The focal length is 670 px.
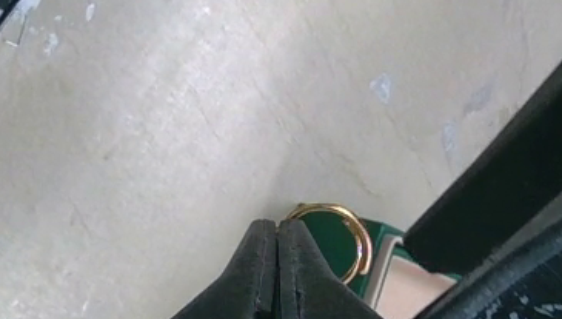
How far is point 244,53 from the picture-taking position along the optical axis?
1.032 ft

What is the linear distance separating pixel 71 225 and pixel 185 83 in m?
0.078

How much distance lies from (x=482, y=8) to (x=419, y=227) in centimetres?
30.0

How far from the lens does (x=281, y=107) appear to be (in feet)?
1.088

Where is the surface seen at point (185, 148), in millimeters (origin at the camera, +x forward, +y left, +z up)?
(300, 43, 5)

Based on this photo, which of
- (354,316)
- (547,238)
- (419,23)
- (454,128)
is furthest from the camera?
(454,128)

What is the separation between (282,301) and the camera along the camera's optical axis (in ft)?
0.317

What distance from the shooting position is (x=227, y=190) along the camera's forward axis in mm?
316

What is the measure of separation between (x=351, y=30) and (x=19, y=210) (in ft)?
0.632

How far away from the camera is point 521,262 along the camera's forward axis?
112 mm

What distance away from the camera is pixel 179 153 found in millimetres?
298

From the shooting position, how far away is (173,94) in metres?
0.294

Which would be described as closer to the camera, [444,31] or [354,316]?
[354,316]

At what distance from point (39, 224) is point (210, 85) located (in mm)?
96

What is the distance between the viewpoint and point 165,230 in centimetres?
29.7

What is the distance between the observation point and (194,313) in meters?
0.091

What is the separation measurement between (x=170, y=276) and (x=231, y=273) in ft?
0.662

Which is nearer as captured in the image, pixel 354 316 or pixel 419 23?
pixel 354 316

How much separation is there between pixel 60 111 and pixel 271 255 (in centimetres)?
17.2

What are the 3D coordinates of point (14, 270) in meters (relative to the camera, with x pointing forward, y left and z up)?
(0.257, 0.103, -0.043)

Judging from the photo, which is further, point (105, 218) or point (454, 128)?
point (454, 128)

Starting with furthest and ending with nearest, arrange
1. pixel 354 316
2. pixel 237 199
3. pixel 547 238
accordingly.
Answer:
pixel 237 199, pixel 547 238, pixel 354 316

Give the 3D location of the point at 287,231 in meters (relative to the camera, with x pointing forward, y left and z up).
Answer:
(0.134, -0.001, -0.014)
